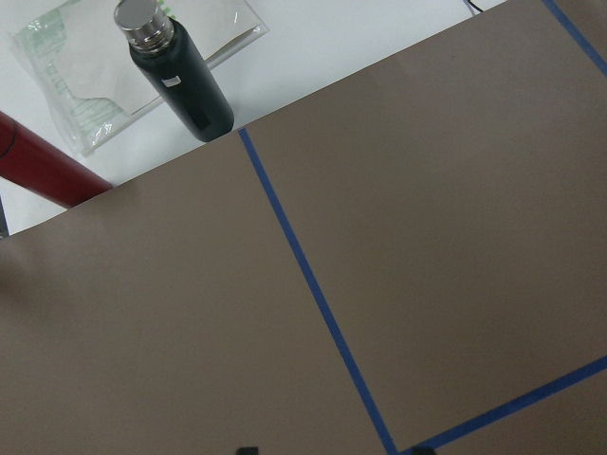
Prompt: Checking: how far is the surface at (90,113) from my camera right now? No need to be exact. Don't use digits.
Response: Twenty-eight inches.

Prompt: Depth of the surface at (276,303) from the viewer? No need to be exact. Don't use digits.
Response: Nineteen inches.

Prompt: Could you check if the surface at (7,157) is closer to the camera than 25 inches? Answer yes or no.
Response: Yes.

Prompt: What's the range from the camera to the surface at (429,95)? No need to be exact. Don't use digits.
Response: Twenty inches.

